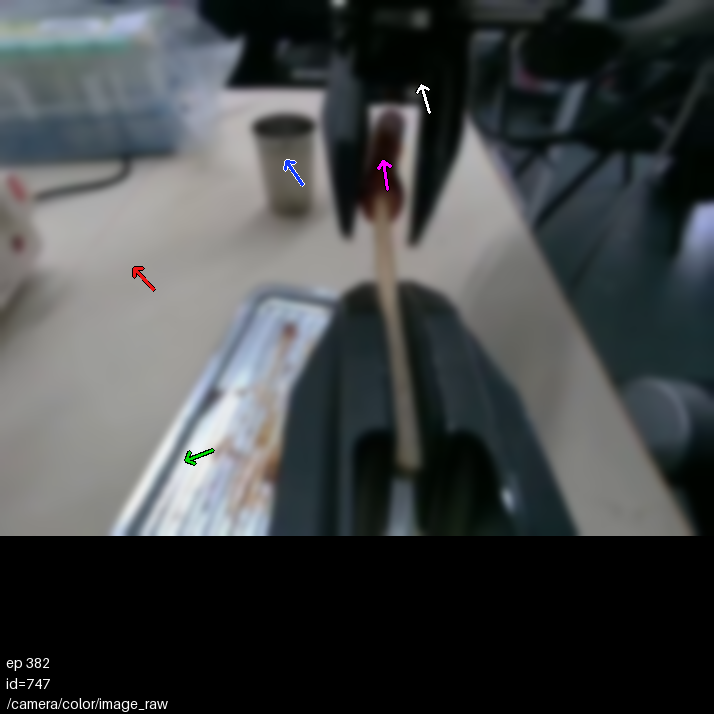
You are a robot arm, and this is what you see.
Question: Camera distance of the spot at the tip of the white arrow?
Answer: 6.2in

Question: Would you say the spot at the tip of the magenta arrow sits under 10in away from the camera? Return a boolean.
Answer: True

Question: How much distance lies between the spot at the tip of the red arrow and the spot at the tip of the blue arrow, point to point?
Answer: 6.4in

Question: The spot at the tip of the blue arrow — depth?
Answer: 16.0in

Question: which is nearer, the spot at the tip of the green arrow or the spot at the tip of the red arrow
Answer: The spot at the tip of the green arrow

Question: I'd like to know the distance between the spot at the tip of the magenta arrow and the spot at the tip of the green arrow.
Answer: 7.9in

